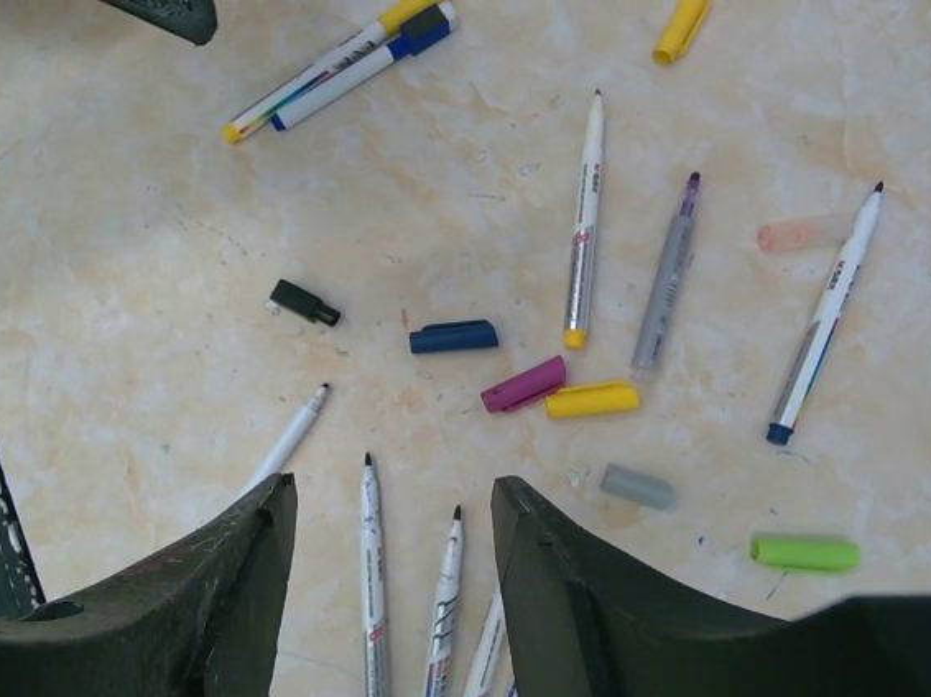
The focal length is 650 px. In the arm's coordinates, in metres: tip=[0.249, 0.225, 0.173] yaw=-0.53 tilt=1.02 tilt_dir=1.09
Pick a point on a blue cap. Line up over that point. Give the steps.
Blue cap: pixel (463, 336)
Where the gripper would land: (426, 492)
Gap right in the image ~ 0.018 m
Gap up in the image ~ 0.073 m
Image right, in the arm's axes = (cos(yaw), sin(yaw)) = (cos(-0.53), sin(-0.53)) = (0.863, -0.506)
Image up, in the arm's axes = (-sin(yaw), cos(yaw)) = (0.506, 0.863)
Move = gap right * image right + gap up * image up = 0.018 * (0.863, -0.506) + 0.073 * (0.506, 0.863) = (0.052, 0.054) m
Target = tip + move = (0.249, 0.225) + (0.052, 0.054) = (0.301, 0.279) m
Distance to move = sqrt(0.052**2 + 0.054**2) = 0.075 m
Lined up to begin with (within 0.02 m)? 0.075 >= 0.02, so no
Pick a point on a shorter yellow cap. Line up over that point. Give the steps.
Shorter yellow cap: pixel (616, 395)
Where the gripper would land: (426, 492)
Gap right in the image ~ 0.088 m
Gap up in the image ~ 0.044 m
Image right, in the arm's axes = (cos(yaw), sin(yaw)) = (cos(-0.53), sin(-0.53)) = (0.863, -0.506)
Image up, in the arm's axes = (-sin(yaw), cos(yaw)) = (0.506, 0.863)
Move = gap right * image right + gap up * image up = 0.088 * (0.863, -0.506) + 0.044 * (0.506, 0.863) = (0.098, -0.007) m
Target = tip + move = (0.249, 0.225) + (0.098, -0.007) = (0.347, 0.218) m
Distance to move = sqrt(0.098**2 + (-0.007)**2) = 0.098 m
Lined up to begin with (within 0.02 m)? 0.098 >= 0.02, so no
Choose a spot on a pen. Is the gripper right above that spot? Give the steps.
Pen: pixel (810, 360)
Where the gripper would land: (426, 492)
Gap right in the image ~ 0.176 m
Gap up in the image ~ 0.060 m
Image right, in the arm's axes = (cos(yaw), sin(yaw)) = (cos(-0.53), sin(-0.53)) = (0.863, -0.506)
Image up, in the arm's axes = (-sin(yaw), cos(yaw)) = (0.506, 0.863)
Move = gap right * image right + gap up * image up = 0.176 * (0.863, -0.506) + 0.060 * (0.506, 0.863) = (0.182, -0.037) m
Target = tip + move = (0.249, 0.225) + (0.182, -0.037) = (0.431, 0.188) m
Distance to move = sqrt(0.182**2 + (-0.037)**2) = 0.186 m
Lined up (within 0.02 m)? 0.186 >= 0.02, so no
